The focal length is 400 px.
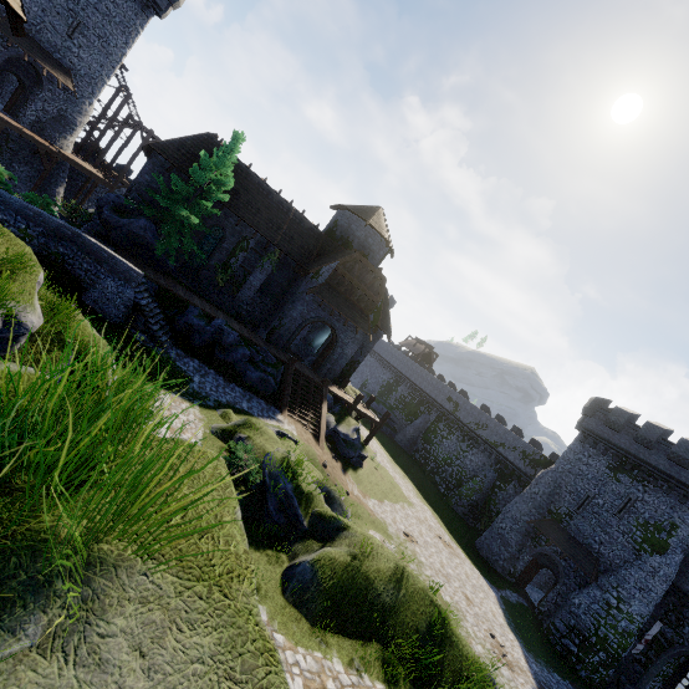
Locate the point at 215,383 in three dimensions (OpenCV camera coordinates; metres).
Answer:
(-6.66, 2.05, 20.72)

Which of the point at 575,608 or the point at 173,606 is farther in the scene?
the point at 575,608

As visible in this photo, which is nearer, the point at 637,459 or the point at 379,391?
the point at 637,459

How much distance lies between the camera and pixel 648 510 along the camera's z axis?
27.4 m

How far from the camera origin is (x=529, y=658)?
21.5 meters

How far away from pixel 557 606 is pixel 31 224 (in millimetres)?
39191

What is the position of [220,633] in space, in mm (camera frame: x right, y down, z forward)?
(-566, 1324, 1787)

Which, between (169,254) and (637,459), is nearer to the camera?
(169,254)

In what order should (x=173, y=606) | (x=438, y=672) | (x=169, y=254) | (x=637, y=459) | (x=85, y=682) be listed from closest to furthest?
1. (x=85, y=682)
2. (x=173, y=606)
3. (x=438, y=672)
4. (x=169, y=254)
5. (x=637, y=459)

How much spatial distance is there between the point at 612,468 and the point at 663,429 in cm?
468

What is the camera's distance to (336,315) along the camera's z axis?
97.4 ft

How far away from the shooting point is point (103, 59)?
33.8m

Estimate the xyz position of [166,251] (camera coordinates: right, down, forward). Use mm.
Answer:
(-10949, -5661, 24975)

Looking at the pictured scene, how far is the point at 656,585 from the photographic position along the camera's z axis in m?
25.1

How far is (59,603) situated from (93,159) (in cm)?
5433

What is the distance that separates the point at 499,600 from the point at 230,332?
1004 inches

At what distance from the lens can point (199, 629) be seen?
174 centimetres

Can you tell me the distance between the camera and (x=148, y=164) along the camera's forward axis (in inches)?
1015

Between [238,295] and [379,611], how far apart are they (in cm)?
2403

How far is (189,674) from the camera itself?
157 cm

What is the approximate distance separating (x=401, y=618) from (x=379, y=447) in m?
33.6

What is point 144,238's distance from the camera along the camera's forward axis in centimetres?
2350

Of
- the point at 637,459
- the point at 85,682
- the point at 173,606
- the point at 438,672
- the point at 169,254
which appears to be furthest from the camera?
the point at 637,459
